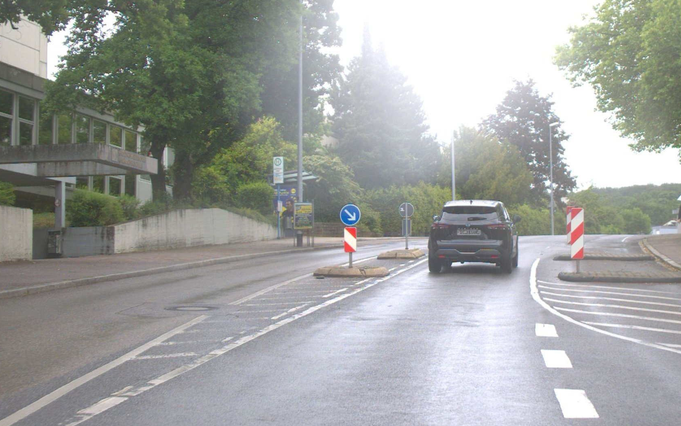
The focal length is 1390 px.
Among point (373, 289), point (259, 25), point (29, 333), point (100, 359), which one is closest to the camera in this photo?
point (100, 359)

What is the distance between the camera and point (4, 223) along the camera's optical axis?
30.8 m

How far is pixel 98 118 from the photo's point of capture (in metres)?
53.7

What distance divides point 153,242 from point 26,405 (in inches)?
1224

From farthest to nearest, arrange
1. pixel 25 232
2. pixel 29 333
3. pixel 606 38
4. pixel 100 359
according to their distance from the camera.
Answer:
pixel 606 38 > pixel 25 232 > pixel 29 333 > pixel 100 359

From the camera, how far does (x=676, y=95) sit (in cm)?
5199

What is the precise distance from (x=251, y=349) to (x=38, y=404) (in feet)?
14.1

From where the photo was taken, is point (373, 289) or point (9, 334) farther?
point (373, 289)

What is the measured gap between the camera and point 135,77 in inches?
1718

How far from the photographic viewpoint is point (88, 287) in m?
24.1

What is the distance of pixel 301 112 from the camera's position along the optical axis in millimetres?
54470

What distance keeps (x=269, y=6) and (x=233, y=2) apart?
130 cm

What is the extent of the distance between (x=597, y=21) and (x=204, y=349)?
4747 cm

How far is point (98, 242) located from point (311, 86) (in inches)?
623

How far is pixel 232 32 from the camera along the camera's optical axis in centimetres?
4373

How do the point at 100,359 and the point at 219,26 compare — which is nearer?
the point at 100,359

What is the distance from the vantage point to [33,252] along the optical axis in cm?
3221

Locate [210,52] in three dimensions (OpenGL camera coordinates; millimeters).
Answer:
(-3957, 4873, -42555)

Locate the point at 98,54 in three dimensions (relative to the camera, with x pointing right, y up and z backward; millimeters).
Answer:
(-7831, 5091, -45055)

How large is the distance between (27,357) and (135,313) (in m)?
5.28

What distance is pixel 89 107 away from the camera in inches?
1774

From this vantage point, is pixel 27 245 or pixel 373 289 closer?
pixel 373 289

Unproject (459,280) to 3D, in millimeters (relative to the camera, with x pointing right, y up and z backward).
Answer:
(2425, -1360, -28369)
